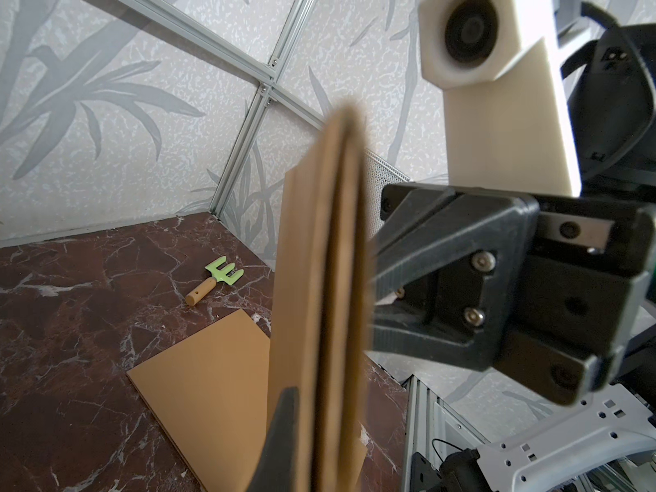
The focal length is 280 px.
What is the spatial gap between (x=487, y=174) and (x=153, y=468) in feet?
1.393

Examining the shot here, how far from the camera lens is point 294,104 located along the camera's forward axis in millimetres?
701

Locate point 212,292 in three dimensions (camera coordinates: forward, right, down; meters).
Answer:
(0.559, -0.246, 0.092)

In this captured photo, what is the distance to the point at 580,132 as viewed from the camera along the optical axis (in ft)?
0.507

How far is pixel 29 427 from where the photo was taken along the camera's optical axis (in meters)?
0.262

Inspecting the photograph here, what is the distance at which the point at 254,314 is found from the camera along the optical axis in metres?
0.586

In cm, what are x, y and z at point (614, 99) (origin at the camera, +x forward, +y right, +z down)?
(14.3, 13.3, -6.4)

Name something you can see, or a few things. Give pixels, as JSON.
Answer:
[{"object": "bag", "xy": [316, 264]}]

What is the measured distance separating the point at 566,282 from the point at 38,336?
0.520m

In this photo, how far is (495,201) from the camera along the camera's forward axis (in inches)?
4.30

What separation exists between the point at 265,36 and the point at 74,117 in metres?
0.438

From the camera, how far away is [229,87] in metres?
0.633

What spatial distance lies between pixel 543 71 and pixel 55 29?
0.528m

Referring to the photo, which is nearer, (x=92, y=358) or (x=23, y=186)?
(x=92, y=358)

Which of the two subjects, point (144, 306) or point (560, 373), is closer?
point (560, 373)

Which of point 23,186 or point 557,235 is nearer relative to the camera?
point 557,235

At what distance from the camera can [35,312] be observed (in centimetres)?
33.8

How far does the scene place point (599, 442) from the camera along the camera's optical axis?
0.351 m
